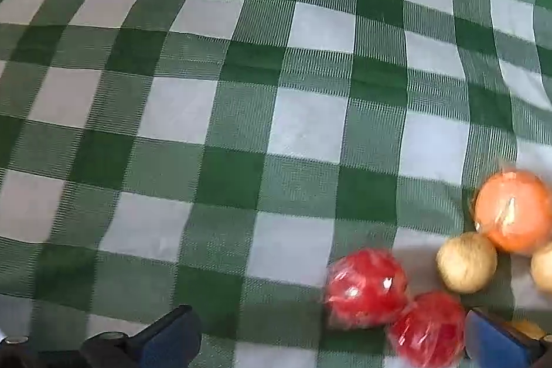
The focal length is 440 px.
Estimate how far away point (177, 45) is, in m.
0.194
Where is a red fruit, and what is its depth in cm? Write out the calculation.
Position in the image: (427, 334)
Endpoints: (407, 361), (459, 302)
Size in pixels = √((459 − 407)² + (361 − 302)²) = 79 px
Actual size ≈ 3.0 cm
Depth = focal length × actual size ÷ size in pixels = 440 × 3.0 ÷ 79 = 16.7 cm
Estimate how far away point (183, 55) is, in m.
0.192
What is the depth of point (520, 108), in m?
0.216
